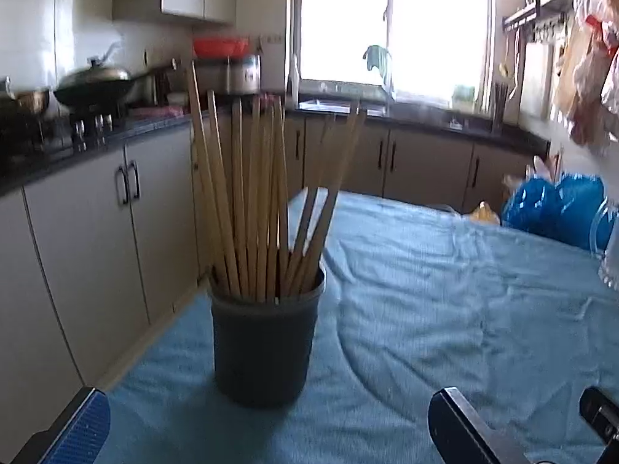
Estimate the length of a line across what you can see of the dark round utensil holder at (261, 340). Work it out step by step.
Physical span ≈ 7.0 cm
Edge pixels: (213, 342), (313, 337)
Apparent span = sqrt((313 - 213)^2 + (342 - 337)^2) = 100 px
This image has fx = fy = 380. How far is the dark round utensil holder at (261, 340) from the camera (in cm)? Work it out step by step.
Distance from the camera = focal length * physical span / apparent span = 380 * 7.0 / 100 = 26.6 cm
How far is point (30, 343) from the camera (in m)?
0.839
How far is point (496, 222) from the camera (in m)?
0.930
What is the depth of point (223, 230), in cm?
26.1
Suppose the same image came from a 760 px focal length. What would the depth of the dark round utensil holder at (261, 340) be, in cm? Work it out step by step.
Distance from the camera = focal length * physical span / apparent span = 760 * 7.0 / 100 = 53.2 cm
